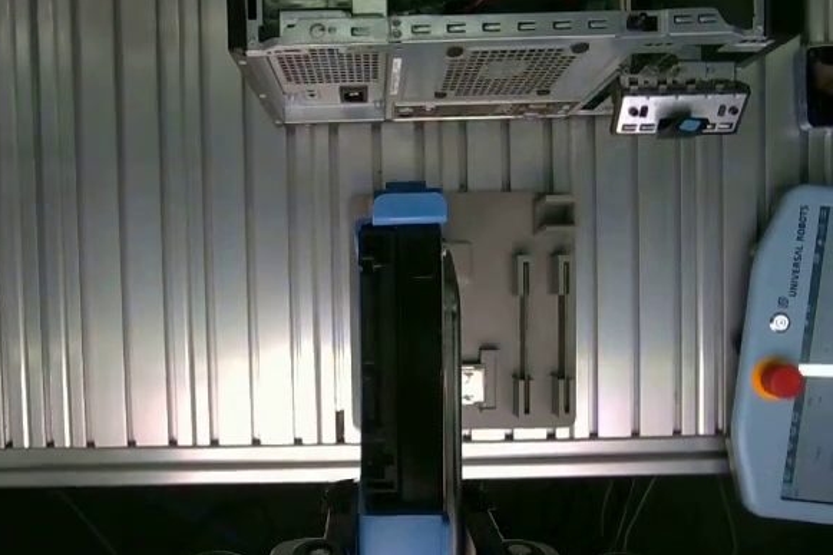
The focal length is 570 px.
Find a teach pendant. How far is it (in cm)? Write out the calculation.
Pixel: (789, 352)
Endpoints: (781, 201), (781, 518)
Size in the image = 518 - 201 = 317 px
Actual size: about 28.2 cm
Depth = focal length * actual size / size in the image = 570 * 28.2 / 317 = 50.7 cm
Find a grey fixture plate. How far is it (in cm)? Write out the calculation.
Pixel: (512, 310)
Endpoints: (509, 192), (511, 429)
Size in the image = sqrt((511 - 509)^2 + (429 - 192)^2) = 237 px
Actual size: about 21.7 cm
Depth = focal length * actual size / size in the image = 570 * 21.7 / 237 = 52.2 cm
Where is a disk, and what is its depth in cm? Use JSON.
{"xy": [403, 367], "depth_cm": 13.1}
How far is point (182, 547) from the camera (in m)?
1.363
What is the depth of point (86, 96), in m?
0.523
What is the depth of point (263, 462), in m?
0.535
